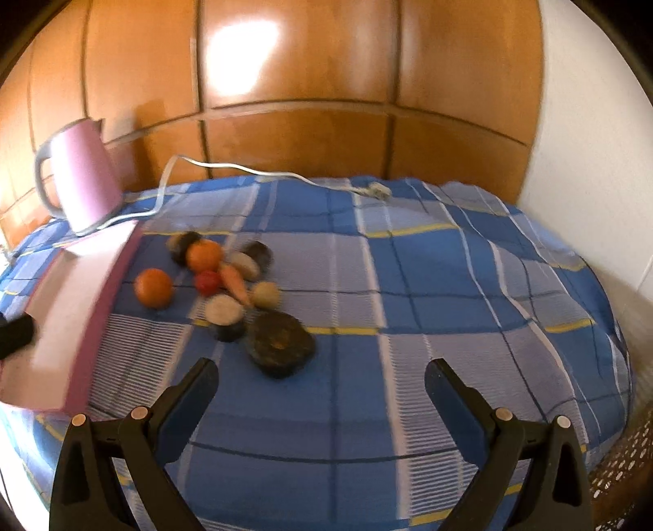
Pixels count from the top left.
what is distance of pixel <333, 427> to the camera
Use m. Answer in JSON. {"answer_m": 0.142}
Where along the depth axis is pixel <391, 114>, counting from the camera? Use m. Answer in JSON. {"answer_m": 0.398}
pixel <220, 83> further from lens than pixel <372, 418>
Answer in JSON. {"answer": true}
Pixel <403, 310> — depth? Use m. Answer in JSON. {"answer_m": 0.224}
distance from camera to pixel <154, 412>? Use m. Answer in JSON. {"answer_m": 0.060}
